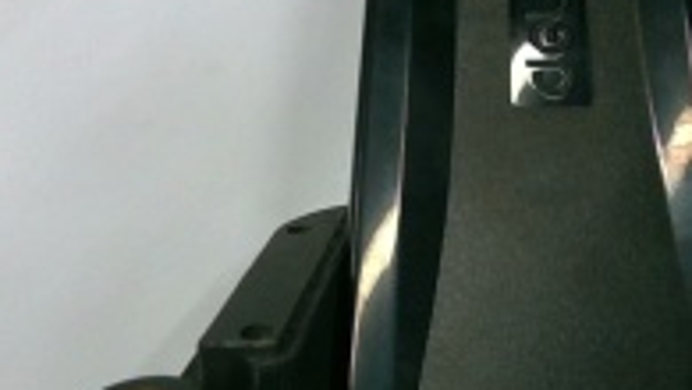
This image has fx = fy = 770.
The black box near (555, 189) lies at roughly 8.0 cm from the camera.
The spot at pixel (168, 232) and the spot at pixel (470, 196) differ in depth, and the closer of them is the spot at pixel (470, 196).
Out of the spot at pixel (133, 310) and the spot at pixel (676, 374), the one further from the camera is the spot at pixel (133, 310).
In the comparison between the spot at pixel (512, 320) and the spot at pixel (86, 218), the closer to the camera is the spot at pixel (512, 320).
